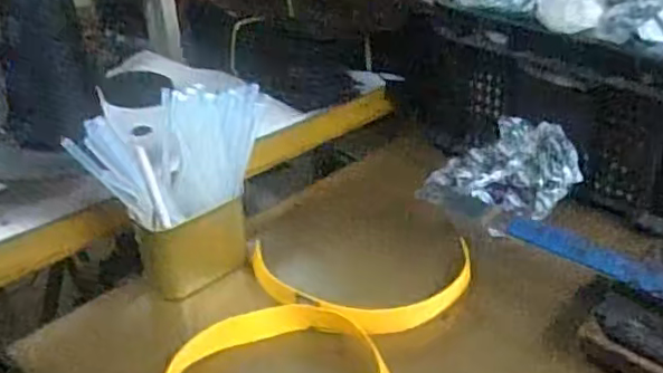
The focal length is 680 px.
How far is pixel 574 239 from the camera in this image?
59.0 cm

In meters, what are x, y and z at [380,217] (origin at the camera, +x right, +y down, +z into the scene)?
(0.060, 0.038, 0.819)

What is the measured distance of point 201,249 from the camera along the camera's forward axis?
0.658 metres

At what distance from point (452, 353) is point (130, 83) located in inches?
23.29

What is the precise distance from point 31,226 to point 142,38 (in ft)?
1.529

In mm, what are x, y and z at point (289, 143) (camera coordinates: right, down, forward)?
(-51, -52, 833)

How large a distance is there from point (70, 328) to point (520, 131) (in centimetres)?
51.4

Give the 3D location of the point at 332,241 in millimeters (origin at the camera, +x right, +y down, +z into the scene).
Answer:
(2, 65, 785)

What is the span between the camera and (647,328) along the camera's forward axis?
0.511m

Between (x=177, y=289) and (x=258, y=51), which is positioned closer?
(x=177, y=289)

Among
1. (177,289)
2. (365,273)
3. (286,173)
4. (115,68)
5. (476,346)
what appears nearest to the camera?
(476,346)

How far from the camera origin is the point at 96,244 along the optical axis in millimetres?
706

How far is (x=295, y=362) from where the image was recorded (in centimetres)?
57.7

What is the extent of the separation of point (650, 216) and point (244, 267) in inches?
17.01

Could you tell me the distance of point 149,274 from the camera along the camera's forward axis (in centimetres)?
64.1

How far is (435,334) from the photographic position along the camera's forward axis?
0.601 meters

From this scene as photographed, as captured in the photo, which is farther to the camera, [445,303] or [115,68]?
[115,68]

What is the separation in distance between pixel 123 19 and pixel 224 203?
514mm

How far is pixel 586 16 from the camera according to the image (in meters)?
0.682

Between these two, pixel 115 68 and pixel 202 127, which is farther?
pixel 115 68

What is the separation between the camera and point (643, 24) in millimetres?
652

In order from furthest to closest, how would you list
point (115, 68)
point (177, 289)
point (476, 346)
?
point (115, 68) > point (177, 289) > point (476, 346)

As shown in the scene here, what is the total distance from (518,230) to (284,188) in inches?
13.28
